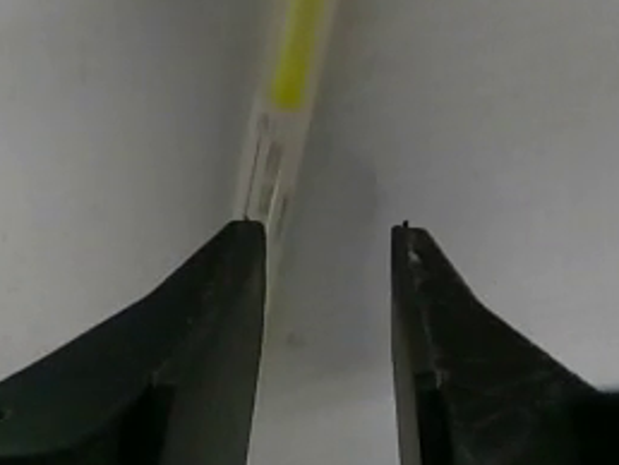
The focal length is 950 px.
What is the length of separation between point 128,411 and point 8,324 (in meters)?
0.125

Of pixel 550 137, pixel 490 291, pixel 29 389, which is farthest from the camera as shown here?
pixel 490 291

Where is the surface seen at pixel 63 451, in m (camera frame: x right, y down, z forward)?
(-0.015, 0.013, 0.058)

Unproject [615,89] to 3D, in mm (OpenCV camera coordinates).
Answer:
(53, -25, 160)

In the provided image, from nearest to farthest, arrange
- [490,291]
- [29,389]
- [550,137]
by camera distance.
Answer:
[29,389], [550,137], [490,291]

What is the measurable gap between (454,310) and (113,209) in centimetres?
8.8

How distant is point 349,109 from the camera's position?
0.530 feet

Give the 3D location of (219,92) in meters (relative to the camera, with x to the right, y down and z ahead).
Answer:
(-0.015, -0.024, 0.159)

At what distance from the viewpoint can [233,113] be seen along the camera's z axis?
0.531 feet

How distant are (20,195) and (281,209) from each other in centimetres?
4.7

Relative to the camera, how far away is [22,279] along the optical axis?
0.186 m

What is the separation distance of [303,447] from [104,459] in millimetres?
164

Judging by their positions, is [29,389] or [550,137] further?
[550,137]

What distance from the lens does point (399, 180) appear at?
173 millimetres

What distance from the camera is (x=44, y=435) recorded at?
69 millimetres

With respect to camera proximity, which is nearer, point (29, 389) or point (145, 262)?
point (29, 389)

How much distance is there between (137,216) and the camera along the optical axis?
0.176m

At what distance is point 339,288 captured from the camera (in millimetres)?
190

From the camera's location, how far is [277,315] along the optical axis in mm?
195

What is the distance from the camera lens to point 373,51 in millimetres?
154

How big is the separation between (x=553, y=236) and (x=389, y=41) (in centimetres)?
5.5

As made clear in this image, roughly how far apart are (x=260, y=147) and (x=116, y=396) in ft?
0.294

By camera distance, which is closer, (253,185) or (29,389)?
(29,389)
